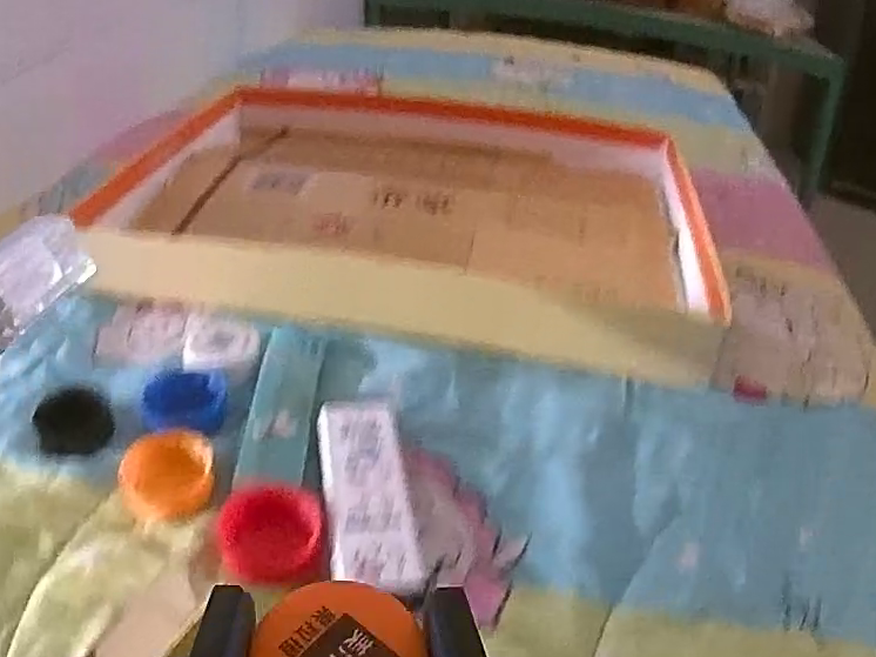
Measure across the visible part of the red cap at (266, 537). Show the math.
True size: about 3.2 cm
Endpoints: (216, 539), (325, 535)
Apparent size = sqrt((325 - 216)^2 + (539 - 535)^2) = 109 px
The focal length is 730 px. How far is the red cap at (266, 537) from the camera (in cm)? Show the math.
Depth = focal length * true size / apparent size = 730 * 3.2 / 109 = 21.4 cm
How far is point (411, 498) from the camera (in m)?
0.230
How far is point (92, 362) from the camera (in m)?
0.286
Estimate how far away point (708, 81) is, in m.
0.669
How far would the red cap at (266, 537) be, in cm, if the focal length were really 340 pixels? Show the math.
Depth = focal length * true size / apparent size = 340 * 3.2 / 109 = 10.0 cm
